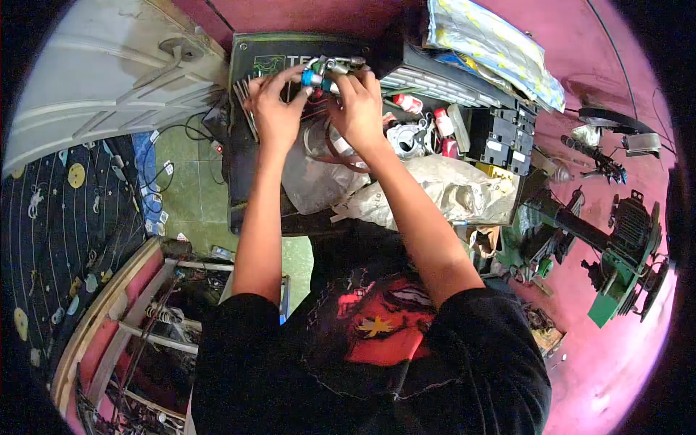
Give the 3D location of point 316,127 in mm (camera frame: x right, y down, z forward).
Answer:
(-58, -207, 476)

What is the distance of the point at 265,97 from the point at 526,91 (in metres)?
0.45

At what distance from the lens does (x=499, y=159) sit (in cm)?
51.3

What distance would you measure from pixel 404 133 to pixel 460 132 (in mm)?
167

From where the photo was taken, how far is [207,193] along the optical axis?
1193mm

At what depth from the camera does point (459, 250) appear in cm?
30.1

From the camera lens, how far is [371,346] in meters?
0.23

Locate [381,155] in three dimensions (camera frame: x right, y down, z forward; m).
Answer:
(0.061, -0.098, 0.334)

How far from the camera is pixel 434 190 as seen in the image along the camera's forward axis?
531 mm

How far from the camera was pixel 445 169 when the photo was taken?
465 millimetres

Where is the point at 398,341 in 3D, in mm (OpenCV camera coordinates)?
(64, 138, 219)

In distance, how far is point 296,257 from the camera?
147.3 cm

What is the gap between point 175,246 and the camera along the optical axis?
119.0 centimetres

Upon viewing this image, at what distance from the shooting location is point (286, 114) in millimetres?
302
